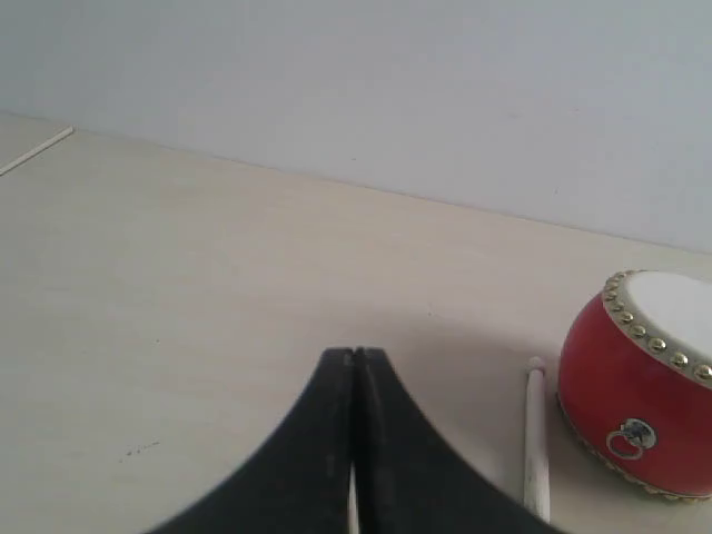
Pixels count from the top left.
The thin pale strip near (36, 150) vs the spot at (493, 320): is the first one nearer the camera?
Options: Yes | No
No

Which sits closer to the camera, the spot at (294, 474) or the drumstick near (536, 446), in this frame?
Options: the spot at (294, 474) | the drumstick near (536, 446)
the spot at (294, 474)

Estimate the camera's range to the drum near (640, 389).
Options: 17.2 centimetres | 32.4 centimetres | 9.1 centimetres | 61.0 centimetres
32.4 centimetres

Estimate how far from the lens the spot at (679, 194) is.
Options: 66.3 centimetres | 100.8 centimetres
66.3 centimetres

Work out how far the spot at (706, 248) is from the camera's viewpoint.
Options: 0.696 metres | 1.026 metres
0.696 metres

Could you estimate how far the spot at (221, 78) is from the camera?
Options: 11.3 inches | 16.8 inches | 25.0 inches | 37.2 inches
25.0 inches

